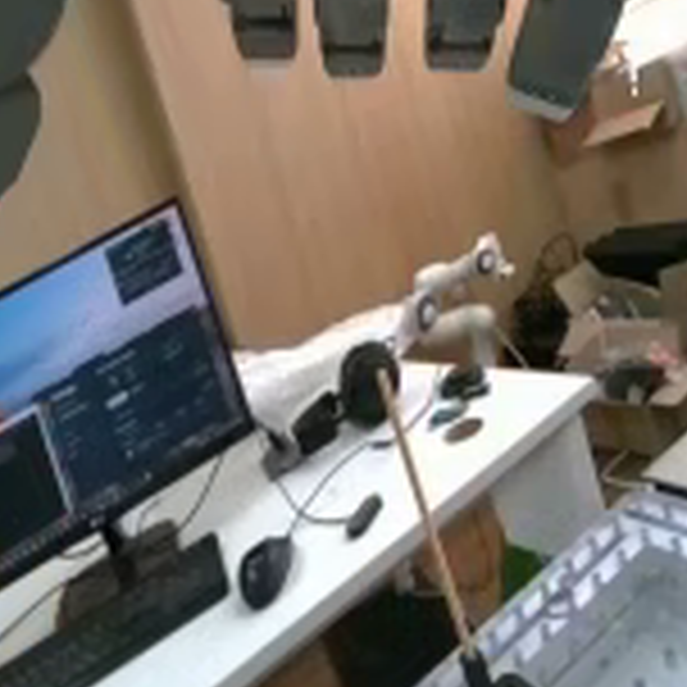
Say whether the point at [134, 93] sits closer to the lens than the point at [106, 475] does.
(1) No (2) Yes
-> (1)
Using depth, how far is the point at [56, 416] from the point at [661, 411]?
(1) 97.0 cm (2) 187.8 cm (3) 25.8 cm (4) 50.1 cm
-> (2)
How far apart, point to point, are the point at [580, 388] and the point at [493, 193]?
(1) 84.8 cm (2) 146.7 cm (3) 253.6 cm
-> (3)
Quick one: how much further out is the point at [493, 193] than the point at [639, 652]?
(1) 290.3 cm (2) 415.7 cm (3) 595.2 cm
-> (1)
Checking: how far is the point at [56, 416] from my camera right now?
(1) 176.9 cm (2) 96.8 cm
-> (2)
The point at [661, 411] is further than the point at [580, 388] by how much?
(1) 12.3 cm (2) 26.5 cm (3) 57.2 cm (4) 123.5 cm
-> (4)
